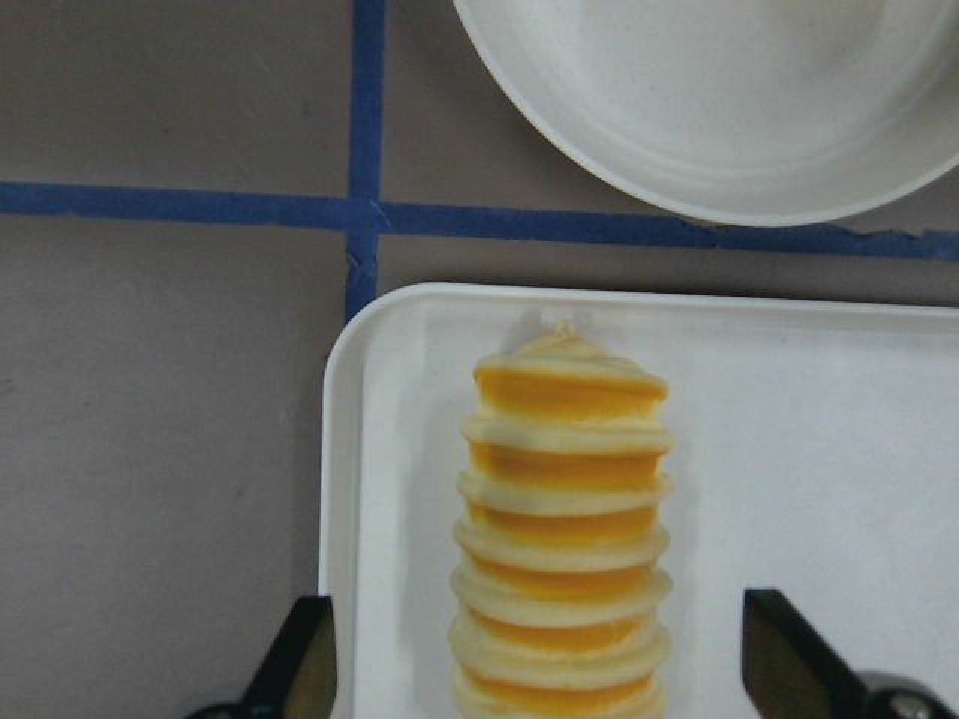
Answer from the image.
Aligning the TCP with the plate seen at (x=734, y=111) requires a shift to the right.
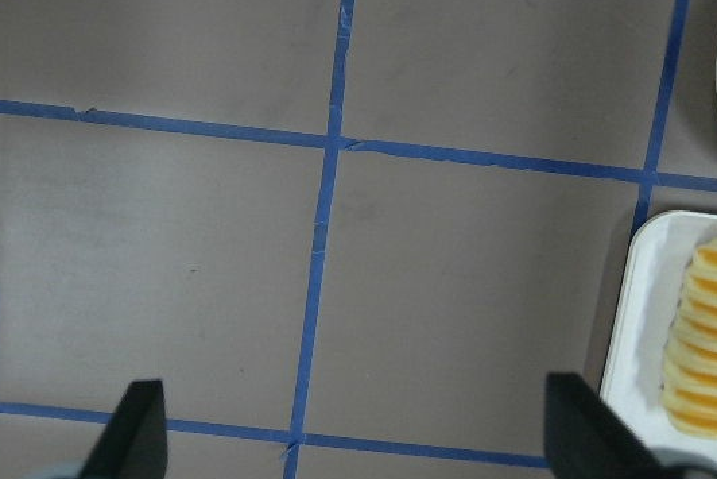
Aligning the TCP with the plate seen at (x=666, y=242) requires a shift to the right.
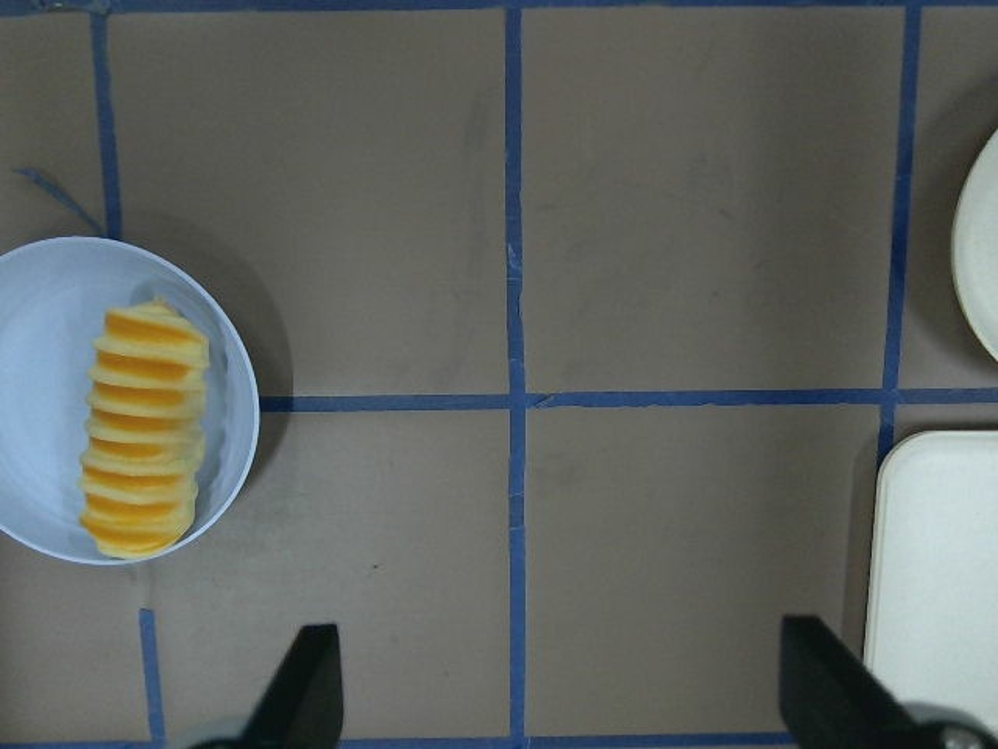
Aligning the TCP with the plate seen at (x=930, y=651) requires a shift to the right.
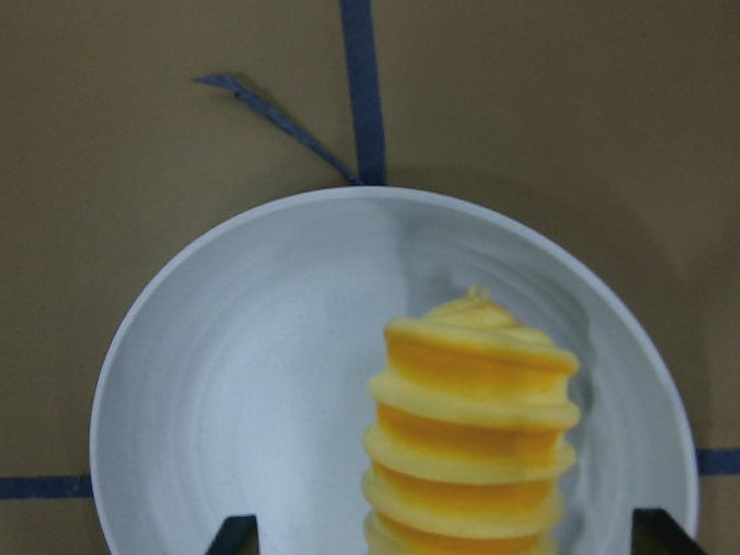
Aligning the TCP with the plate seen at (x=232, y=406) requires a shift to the left.
